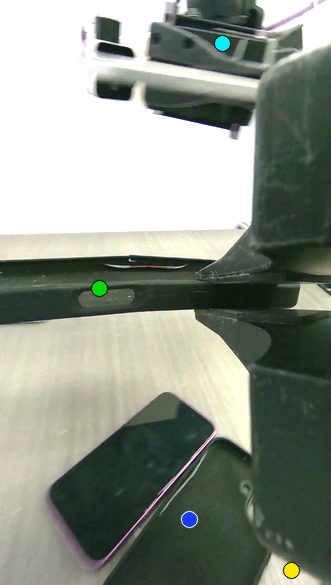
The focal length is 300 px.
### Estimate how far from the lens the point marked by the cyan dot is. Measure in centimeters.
~23.6 centimetres

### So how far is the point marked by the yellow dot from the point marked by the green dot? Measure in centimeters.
~23.9 centimetres

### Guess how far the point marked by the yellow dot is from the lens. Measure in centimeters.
~20.1 centimetres

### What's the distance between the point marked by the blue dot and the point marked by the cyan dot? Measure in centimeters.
~37.0 centimetres

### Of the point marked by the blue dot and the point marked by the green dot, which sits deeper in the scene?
the point marked by the blue dot

